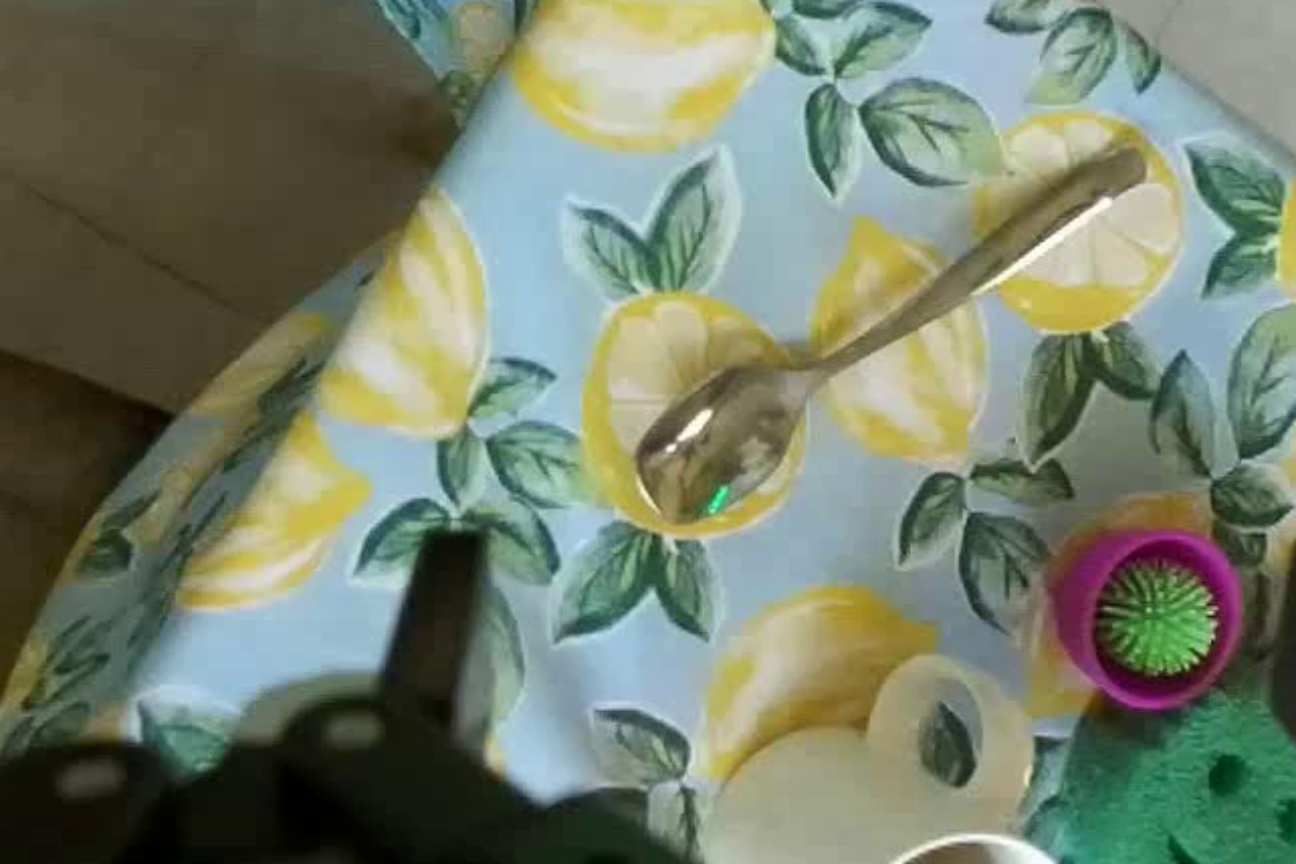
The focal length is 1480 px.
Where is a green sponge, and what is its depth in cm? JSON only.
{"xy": [1167, 806], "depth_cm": 48.1}
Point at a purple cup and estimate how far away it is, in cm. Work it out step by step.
Position in the image: (1076, 616)
Opposite edges: (1048, 619), (1244, 619)
Apparent span = 1244 - 1048 = 196 px
Real span ≈ 6.4 cm
Distance = focal length · real span / apparent span = 1480 · 6.4 / 196 = 48.3 cm
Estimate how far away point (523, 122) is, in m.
0.446
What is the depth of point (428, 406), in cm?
44.6
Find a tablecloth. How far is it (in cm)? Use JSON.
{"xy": [812, 231], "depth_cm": 47.2}
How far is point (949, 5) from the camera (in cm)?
47.7
